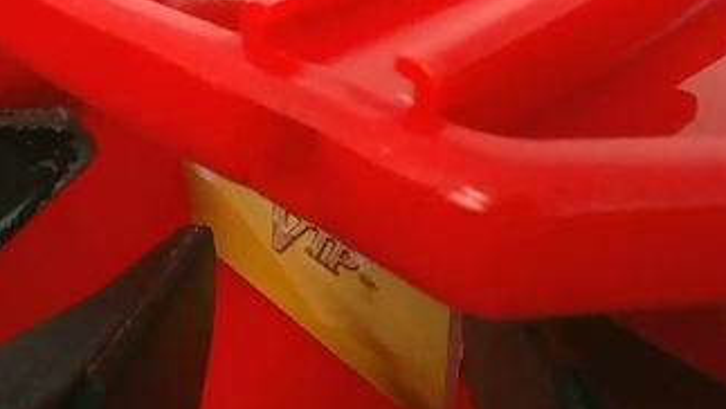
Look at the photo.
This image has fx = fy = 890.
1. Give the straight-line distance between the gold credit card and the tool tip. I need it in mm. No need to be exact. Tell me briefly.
The fingertips are 27 millimetres from the gold credit card.
